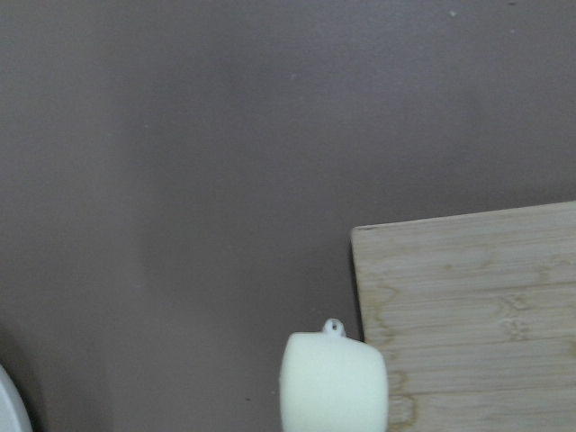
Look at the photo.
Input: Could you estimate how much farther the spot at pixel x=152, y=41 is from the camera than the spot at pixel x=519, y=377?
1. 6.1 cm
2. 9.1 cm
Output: 1
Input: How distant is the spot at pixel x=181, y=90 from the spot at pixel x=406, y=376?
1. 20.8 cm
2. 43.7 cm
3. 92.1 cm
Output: 1
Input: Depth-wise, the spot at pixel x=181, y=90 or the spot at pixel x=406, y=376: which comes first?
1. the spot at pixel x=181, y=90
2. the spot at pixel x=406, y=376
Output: 2
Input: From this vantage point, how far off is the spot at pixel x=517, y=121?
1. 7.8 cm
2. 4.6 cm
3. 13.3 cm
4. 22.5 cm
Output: 4
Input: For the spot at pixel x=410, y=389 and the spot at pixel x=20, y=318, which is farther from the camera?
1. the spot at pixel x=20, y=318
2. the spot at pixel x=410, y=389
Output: 1
